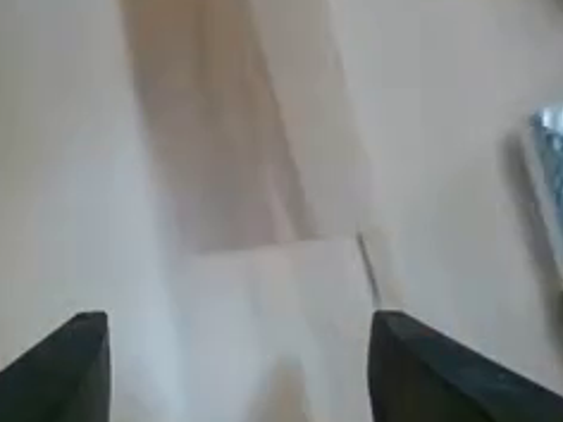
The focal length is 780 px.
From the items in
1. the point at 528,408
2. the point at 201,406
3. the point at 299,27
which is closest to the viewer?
the point at 528,408

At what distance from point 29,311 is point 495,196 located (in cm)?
9.5

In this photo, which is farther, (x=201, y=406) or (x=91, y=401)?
(x=201, y=406)

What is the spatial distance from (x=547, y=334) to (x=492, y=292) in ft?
0.043

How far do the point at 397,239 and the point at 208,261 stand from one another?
0.038 meters

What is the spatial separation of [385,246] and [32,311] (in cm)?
6.9

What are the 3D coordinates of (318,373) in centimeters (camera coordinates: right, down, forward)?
(0.6, 3.0, 14.6)

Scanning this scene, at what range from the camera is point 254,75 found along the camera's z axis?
6.33 inches

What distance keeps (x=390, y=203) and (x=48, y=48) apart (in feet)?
0.248

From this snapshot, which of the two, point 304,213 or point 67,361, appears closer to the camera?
point 67,361

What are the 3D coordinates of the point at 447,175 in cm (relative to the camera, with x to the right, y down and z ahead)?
(3.3, -0.7, 16.3)

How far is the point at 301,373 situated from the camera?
14.5 cm

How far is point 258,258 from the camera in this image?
149 millimetres

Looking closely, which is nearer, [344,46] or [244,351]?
[244,351]

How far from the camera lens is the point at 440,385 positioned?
0.085 meters

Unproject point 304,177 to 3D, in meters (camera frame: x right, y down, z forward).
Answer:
(0.004, -0.007, 0.157)

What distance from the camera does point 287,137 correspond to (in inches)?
6.23

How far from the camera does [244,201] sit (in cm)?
15.2

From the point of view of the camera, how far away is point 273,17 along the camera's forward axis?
16.6 centimetres

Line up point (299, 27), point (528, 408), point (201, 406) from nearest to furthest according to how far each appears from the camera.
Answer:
point (528, 408) → point (201, 406) → point (299, 27)

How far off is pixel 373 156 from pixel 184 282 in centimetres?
4.7

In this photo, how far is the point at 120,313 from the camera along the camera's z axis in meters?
0.140

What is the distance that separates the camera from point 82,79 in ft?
0.500
